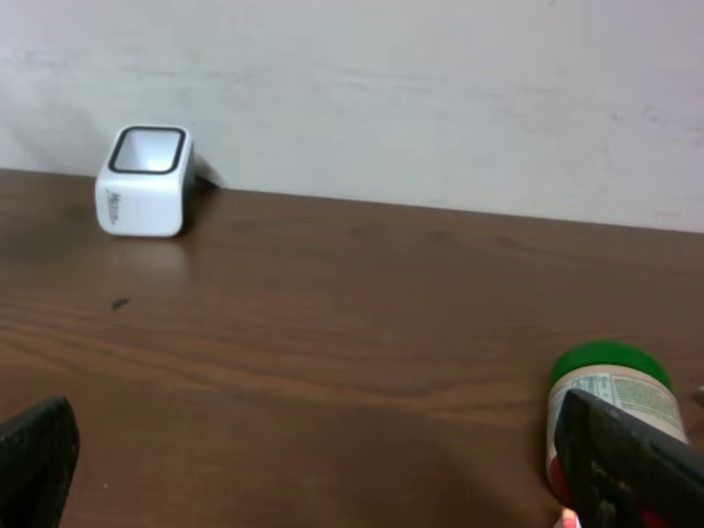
Going by depth from the camera, is the point at (78,57) the nearer one relative to the point at (580,393)? Return a boolean.
false
Going by depth from the camera, is the point at (148,333) the nearer one relative to the point at (31,255)? Return a boolean.
true
Going by depth from the camera, is the point at (242,194) the nearer one relative to the point at (285,484)? Return a boolean.
false
From the camera, how far is the point at (691,175)? Reply in plain English.
Relative to the camera, the point at (691,175) sits at a depth of 0.602 m.
Compute the norm of the vector from the point at (31,255) to the point at (580,393). Reply in plain English.
The point at (580,393) lies at a distance from the point at (31,255) of about 0.494 m.
Estimate the true distance between the point at (285,484) and the point at (78,57). Reply in plain English.
The point at (285,484) and the point at (78,57) sit about 0.550 m from each other.
